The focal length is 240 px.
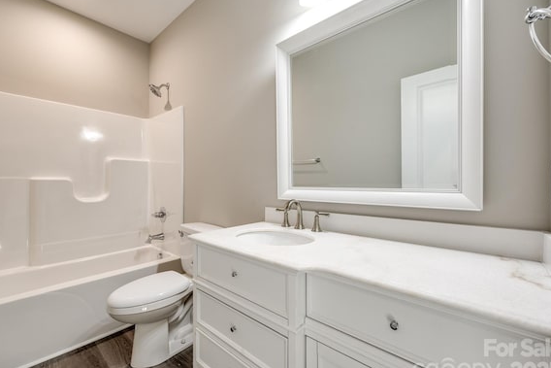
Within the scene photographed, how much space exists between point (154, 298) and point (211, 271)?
625 mm

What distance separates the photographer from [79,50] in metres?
2.27

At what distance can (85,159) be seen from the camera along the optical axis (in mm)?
2243

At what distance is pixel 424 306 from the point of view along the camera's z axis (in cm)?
55

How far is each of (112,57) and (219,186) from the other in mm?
1901

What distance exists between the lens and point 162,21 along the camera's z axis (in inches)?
94.1

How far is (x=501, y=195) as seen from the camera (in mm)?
816

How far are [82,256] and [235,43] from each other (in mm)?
2245

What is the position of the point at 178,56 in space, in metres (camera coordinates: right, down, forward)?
(-0.93, -1.20, 2.31)

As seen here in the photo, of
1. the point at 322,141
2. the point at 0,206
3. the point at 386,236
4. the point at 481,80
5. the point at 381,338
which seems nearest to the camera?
the point at 381,338

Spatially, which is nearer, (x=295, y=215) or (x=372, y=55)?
(x=372, y=55)

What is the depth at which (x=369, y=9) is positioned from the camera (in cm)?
107

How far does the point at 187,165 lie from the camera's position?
220 centimetres

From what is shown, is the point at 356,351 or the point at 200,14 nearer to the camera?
the point at 356,351

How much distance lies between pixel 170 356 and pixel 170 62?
2.52 meters

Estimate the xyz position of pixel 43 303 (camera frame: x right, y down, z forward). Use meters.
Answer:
(-1.49, 0.77, 1.52)

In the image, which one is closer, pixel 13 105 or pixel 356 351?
pixel 356 351

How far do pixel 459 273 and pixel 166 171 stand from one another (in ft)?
7.99

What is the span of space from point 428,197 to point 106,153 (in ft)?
8.87

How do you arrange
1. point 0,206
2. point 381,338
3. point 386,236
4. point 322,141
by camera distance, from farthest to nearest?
point 0,206 → point 322,141 → point 386,236 → point 381,338

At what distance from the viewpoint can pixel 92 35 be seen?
235 centimetres

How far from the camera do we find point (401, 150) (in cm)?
104

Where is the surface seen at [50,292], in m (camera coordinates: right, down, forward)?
(-1.47, 0.71, 1.56)
